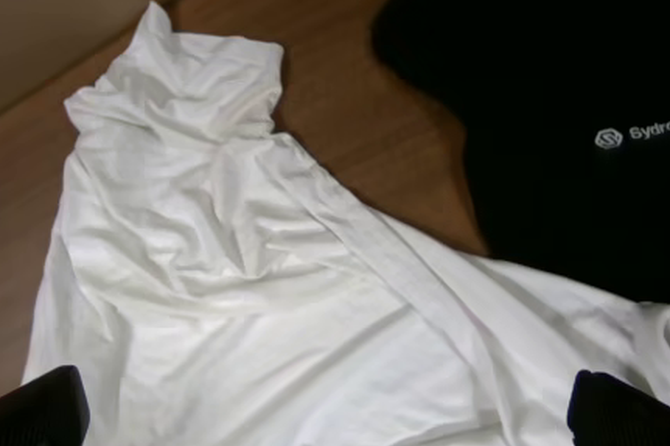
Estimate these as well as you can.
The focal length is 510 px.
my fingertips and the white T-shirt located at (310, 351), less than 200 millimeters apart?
No.
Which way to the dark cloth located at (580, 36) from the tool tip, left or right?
right
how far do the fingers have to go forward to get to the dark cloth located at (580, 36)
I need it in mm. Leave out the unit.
355
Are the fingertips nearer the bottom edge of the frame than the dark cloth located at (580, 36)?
Yes.
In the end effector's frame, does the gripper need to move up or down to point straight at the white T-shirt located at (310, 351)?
down
